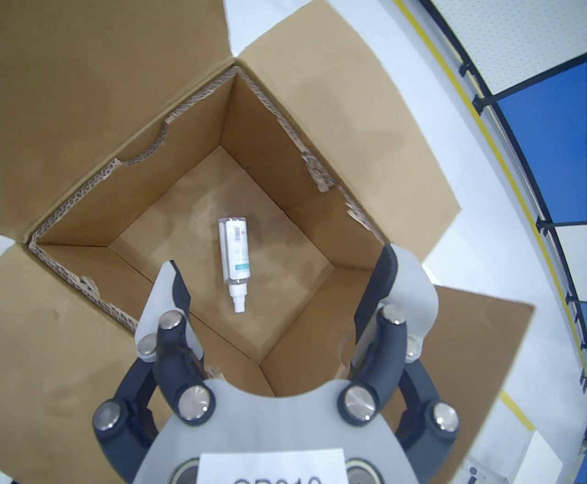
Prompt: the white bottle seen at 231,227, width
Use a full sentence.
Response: Width-wise, the white bottle seen at 231,227 comes in at 3.6 centimeters.

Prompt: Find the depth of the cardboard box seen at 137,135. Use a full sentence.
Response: The distance between the lens and the cardboard box seen at 137,135 is 16.2 centimeters.

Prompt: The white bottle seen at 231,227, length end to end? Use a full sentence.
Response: Judging from the image, the white bottle seen at 231,227 is about 13.8 centimeters long.

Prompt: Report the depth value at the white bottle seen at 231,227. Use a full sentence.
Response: The white bottle seen at 231,227 has a depth from the camera of 30.2 centimeters.

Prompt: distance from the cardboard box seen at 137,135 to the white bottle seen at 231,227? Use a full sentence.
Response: The segment joining the cardboard box seen at 137,135 and the white bottle seen at 231,227 has a length of 15.7 centimeters.

